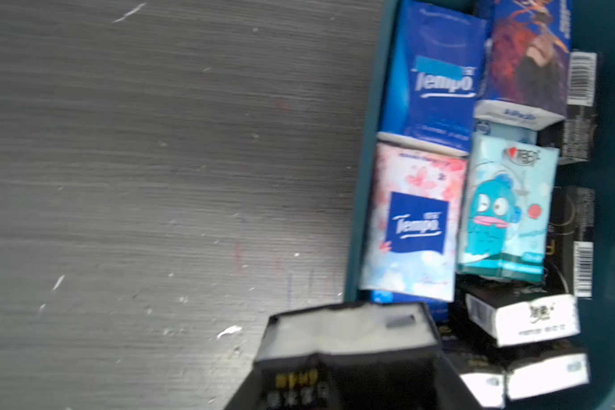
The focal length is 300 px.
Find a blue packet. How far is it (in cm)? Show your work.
Location: (438, 46)
Opposite edges: (422, 149), (447, 9)
Span in pixels = √((447 − 422)² + (149 − 9)²) = 142 px
Real span ≈ 7.4 cm
Distance from the camera = focal length × real span / span in pixels = 300 × 7.4 / 142 = 15.6 cm
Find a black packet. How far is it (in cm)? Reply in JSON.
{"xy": [346, 399], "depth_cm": 6.8}
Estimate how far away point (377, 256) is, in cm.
15.3
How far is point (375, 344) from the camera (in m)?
0.073
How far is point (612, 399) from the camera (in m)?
0.155
